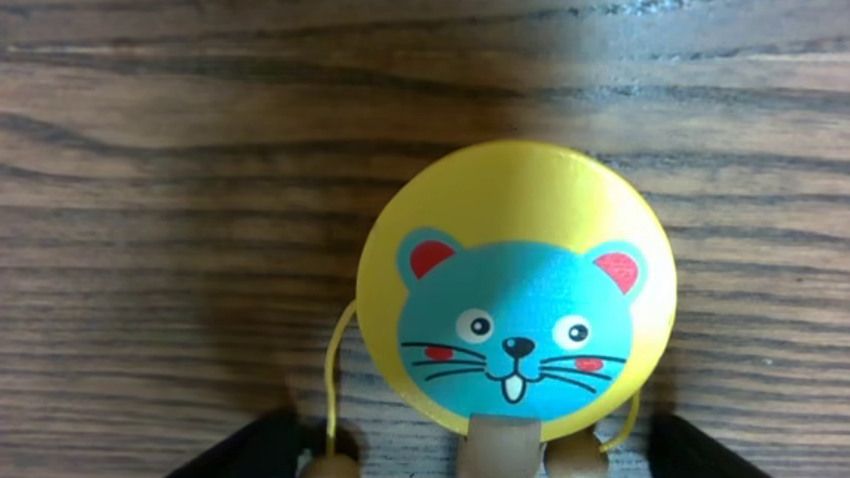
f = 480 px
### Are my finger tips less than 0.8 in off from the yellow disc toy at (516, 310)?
no

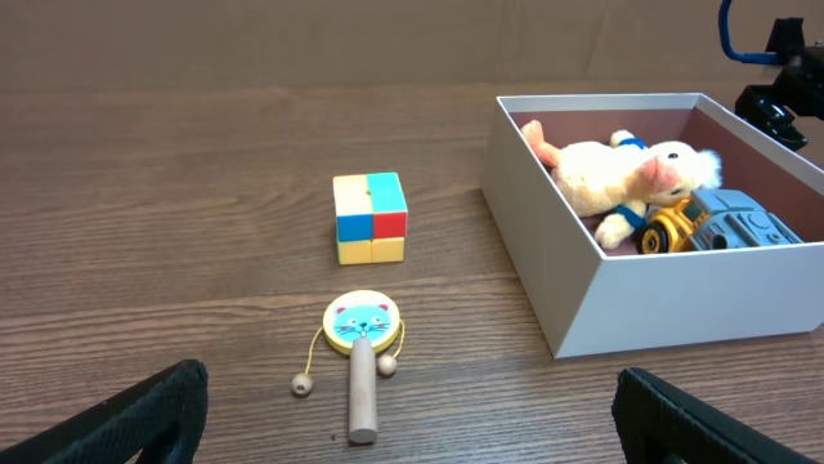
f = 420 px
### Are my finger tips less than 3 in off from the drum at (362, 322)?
no

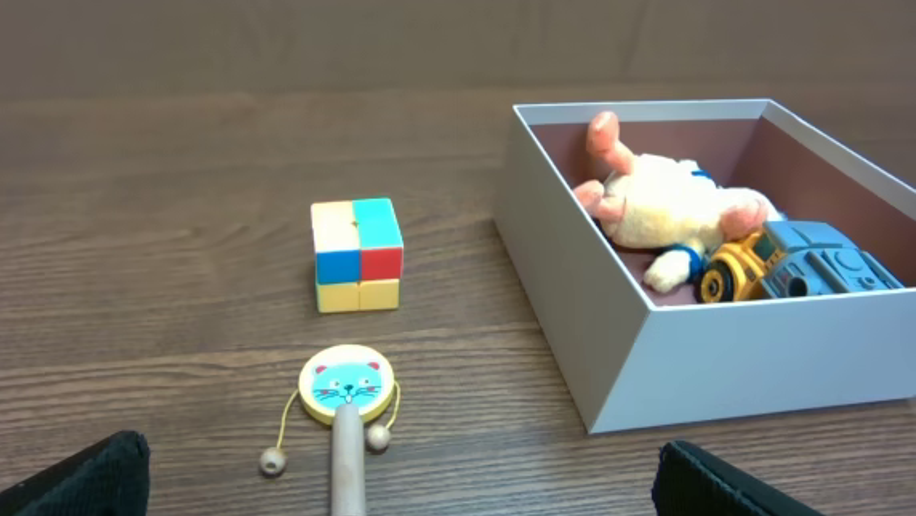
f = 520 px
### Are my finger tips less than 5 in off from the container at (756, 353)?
no

